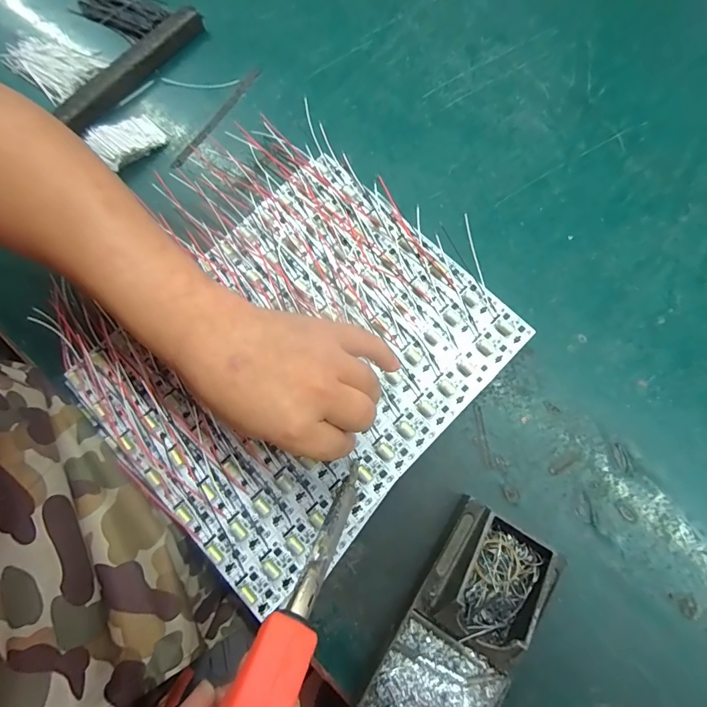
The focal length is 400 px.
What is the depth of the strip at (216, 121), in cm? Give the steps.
Edges: (257, 69), (173, 168)
Actual span ~ 13.1 cm
Span in pixels = sqrt((257 - 173)**2 + (168 - 69)**2) = 130 px
Distance = focal length * actual span / span in pixels = 400 * 13.1 / 130 = 40.3 cm
